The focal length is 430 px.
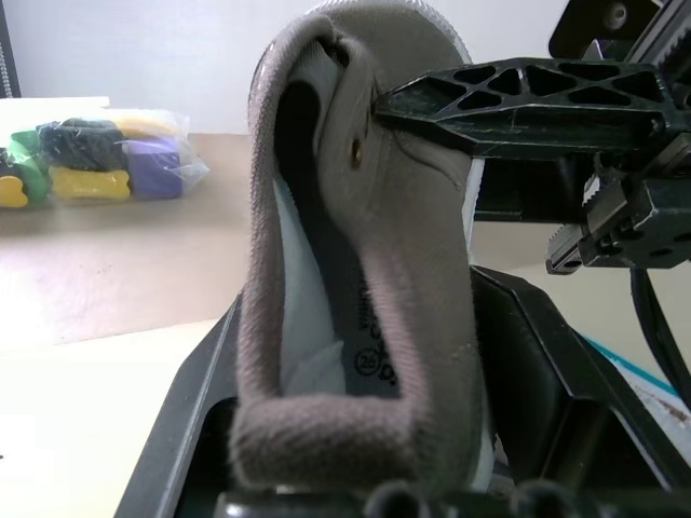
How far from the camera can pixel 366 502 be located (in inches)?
1.99

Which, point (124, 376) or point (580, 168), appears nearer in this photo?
point (580, 168)

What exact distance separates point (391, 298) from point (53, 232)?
13.09 inches

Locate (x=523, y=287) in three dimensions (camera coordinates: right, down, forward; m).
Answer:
(0.032, 0.005, 0.076)

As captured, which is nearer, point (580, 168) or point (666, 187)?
point (666, 187)

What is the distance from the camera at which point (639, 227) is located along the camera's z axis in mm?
101

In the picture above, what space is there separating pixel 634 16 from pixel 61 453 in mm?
279

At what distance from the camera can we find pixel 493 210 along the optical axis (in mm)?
131

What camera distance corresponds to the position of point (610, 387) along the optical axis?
0.197 feet

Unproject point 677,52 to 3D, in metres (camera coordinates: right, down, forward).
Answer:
(0.080, -0.050, 0.100)

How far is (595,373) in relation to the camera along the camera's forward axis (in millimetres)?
61

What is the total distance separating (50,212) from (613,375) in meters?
0.384

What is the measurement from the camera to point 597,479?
0.197 ft

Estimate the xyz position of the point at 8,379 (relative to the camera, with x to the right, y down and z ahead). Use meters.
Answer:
(-0.169, 0.059, 0.209)

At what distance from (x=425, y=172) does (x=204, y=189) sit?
349 mm

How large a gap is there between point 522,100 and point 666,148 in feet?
0.124

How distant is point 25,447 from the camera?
0.605 feet

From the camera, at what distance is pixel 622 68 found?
9.5 cm

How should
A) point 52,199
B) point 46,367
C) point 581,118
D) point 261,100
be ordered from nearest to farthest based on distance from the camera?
point 261,100 < point 581,118 < point 46,367 < point 52,199

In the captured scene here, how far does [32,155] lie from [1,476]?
221 mm

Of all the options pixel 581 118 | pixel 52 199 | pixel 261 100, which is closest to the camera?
pixel 261 100

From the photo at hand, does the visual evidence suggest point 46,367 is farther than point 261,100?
Yes

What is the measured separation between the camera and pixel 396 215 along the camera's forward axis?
0.080 meters
